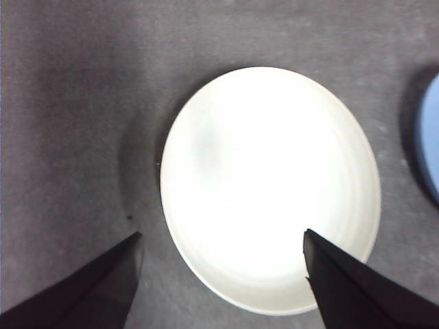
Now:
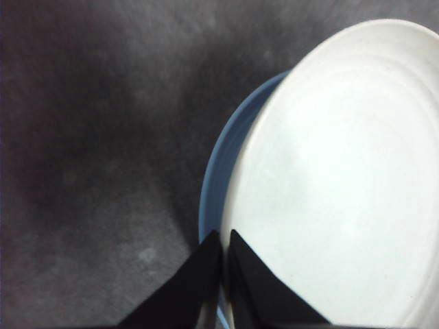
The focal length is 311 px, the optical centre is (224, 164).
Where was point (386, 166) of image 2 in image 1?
out of view
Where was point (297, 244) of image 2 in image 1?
out of view
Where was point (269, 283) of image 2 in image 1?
on the gripper
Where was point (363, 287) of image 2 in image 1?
out of view
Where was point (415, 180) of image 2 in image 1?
out of view
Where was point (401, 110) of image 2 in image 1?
out of view
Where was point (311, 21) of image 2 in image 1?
out of view
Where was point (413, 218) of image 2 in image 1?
out of view
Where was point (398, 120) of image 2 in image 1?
out of view
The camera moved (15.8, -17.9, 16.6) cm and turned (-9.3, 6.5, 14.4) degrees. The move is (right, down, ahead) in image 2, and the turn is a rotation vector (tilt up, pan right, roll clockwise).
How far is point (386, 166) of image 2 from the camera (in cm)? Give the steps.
In image 1: out of view, so can't triangulate
Depth ≈ 18.7 cm
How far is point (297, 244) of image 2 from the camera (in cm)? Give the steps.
In image 1: out of view, so can't triangulate
Depth ≈ 15.5 cm
